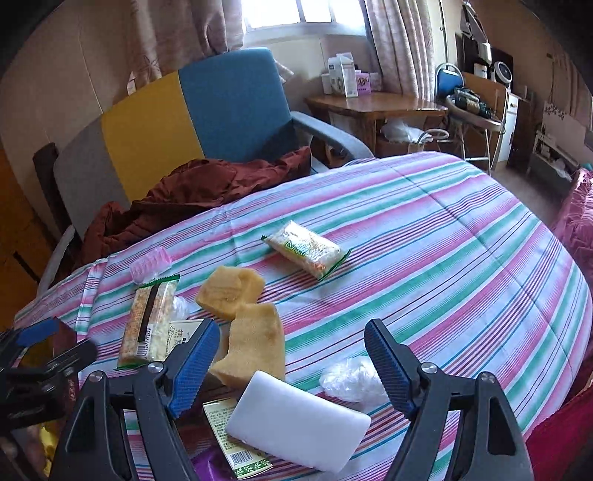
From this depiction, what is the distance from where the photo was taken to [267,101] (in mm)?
722

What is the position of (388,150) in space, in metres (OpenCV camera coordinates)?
(0.396, -0.443, 0.798)

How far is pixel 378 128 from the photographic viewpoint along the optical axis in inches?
32.62

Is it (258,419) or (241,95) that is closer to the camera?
(258,419)

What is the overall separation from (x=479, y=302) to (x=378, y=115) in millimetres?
729

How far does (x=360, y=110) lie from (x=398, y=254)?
67.0cm

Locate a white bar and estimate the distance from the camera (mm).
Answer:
(297, 422), 129 mm

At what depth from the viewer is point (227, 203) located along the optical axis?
16.95 inches

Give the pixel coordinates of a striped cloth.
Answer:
[426, 237]

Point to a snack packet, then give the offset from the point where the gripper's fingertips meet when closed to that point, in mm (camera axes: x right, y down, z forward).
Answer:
(148, 326), offset (-132, 26, 44)

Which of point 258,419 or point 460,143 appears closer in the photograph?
point 258,419

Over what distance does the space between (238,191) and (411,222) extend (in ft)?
1.065

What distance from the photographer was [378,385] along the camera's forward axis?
0.480 ft

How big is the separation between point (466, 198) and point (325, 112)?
901 mm

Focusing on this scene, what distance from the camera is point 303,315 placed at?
0.235 metres

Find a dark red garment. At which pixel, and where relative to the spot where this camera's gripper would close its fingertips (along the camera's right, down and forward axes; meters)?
(200, 192), offset (-0.205, -0.183, 0.339)

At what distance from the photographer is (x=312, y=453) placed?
0.120 meters

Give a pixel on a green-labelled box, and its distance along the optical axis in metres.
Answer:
(237, 444), 0.125 metres

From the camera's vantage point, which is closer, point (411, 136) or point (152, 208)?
point (152, 208)

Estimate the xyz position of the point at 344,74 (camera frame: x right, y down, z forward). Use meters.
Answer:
(0.243, -0.842, 0.766)

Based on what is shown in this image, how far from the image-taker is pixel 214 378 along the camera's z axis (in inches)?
7.84

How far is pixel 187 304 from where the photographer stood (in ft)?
0.879

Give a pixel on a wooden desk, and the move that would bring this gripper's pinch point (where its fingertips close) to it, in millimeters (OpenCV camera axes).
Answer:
(371, 104), offset (322, -663, 599)
